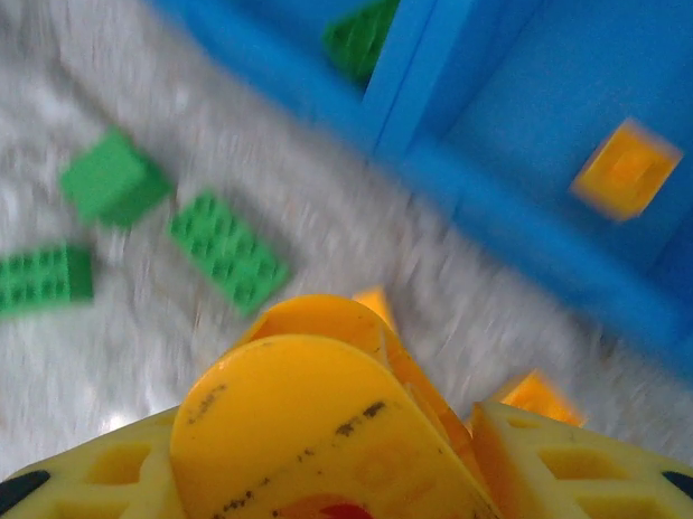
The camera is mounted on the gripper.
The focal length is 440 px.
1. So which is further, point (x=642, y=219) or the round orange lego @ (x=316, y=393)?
point (x=642, y=219)
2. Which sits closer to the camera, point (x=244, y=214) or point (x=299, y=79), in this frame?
point (x=299, y=79)
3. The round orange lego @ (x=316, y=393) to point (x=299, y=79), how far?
16.6 centimetres
